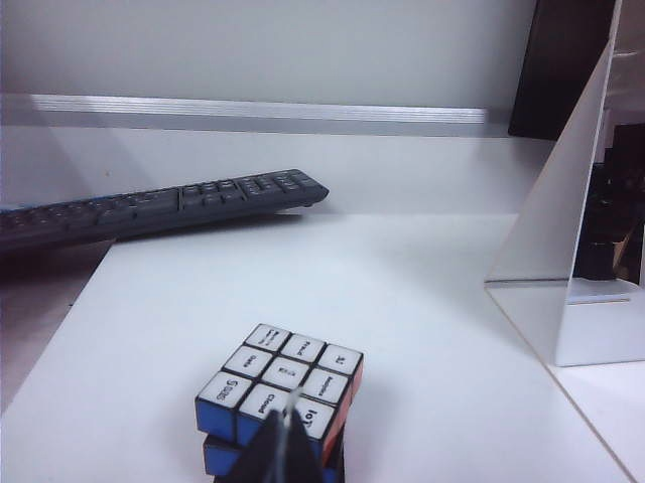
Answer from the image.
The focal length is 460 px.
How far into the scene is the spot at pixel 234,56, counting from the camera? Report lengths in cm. 55.2 cm
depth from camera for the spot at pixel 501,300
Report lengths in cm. 38.0 cm
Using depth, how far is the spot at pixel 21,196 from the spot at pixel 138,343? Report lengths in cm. 37.8 cm
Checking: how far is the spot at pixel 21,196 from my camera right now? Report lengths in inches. 22.1 in
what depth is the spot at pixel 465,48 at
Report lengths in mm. 581 mm
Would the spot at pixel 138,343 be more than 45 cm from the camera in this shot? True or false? false
